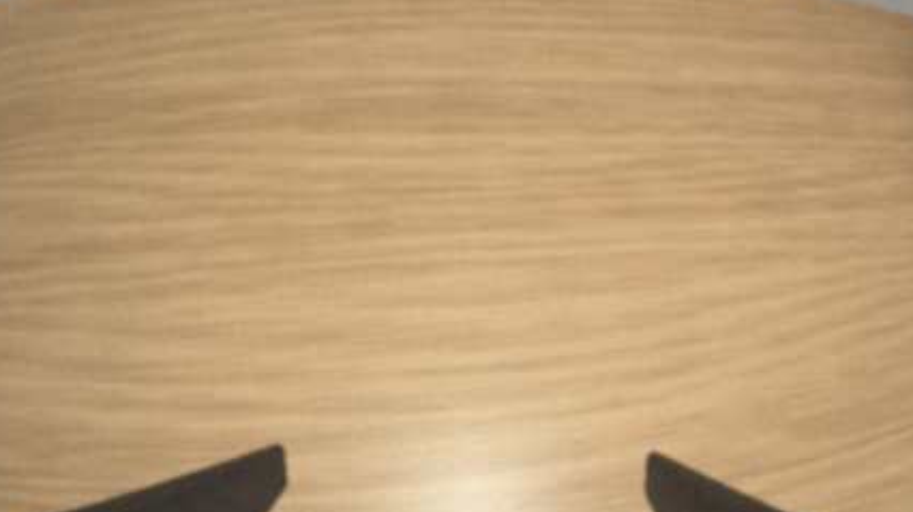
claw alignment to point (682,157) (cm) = 12 to the right, 11 up
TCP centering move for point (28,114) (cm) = 29 to the left, 14 up
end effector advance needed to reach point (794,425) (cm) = 17
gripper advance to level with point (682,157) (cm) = 22
